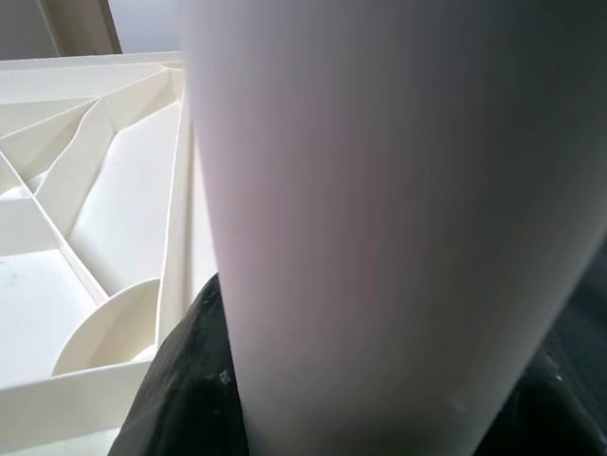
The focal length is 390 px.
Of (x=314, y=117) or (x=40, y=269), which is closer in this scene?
(x=314, y=117)

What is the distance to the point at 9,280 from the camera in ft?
0.601

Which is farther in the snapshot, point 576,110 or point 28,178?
point 28,178

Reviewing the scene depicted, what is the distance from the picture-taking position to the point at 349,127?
4.5 cm

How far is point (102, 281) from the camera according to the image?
17.3 cm

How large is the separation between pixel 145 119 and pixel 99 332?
27.3 centimetres

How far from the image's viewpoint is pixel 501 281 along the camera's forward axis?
0.052 meters

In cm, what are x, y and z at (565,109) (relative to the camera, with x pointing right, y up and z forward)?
(2.9, 1.2, 4.2)

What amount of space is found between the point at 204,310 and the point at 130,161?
0.792 feet

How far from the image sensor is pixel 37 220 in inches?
7.98

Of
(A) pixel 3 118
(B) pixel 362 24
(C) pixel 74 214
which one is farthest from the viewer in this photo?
(A) pixel 3 118

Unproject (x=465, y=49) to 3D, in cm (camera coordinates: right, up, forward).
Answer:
(1.7, 1.8, 4.1)

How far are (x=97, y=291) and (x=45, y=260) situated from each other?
55mm

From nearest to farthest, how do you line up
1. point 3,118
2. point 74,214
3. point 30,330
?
point 30,330
point 74,214
point 3,118

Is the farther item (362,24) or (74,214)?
(74,214)

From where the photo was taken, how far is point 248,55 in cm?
4.3

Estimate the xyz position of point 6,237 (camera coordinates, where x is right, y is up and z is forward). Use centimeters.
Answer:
(-15.3, -0.8, 19.6)

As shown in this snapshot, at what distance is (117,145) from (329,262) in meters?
0.296

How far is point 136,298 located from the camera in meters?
0.138

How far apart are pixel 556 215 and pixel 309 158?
0.105 feet

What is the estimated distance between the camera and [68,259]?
0.184m

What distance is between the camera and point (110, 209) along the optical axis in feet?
0.722
